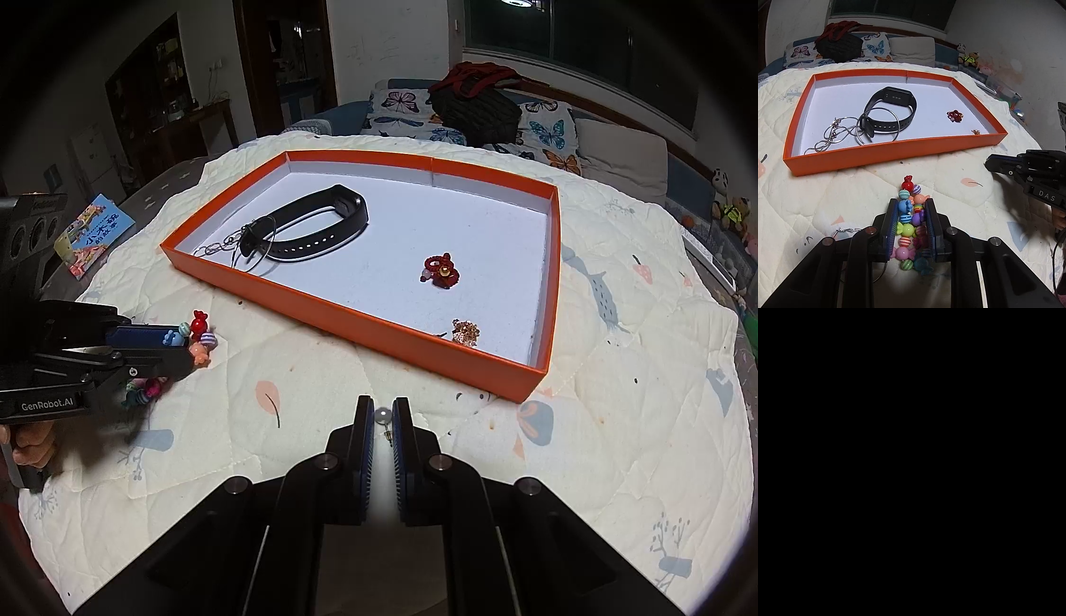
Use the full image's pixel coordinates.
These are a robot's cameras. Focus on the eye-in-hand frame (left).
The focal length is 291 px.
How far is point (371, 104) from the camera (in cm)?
134.7
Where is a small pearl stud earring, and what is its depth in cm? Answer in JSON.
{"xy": [382, 416], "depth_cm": 12.5}
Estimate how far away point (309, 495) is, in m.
0.064
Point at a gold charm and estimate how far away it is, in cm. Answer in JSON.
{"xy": [466, 331], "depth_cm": 14.8}
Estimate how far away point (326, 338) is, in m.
0.155
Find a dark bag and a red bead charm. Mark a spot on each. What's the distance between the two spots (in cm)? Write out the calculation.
Dark bag: at (478, 111), depth ≈ 110.7 cm
Red bead charm: at (440, 270), depth ≈ 16.3 cm
Gap in the image plane ≈ 115.0 cm
Depth gap = 110.7 - 16.3 = 94.4 cm
Straight-line distance = sqrt(gap in the image plane^2 + depth gap^2) = sqrt(115.0^2 + 94.4^2) = 148.8 cm
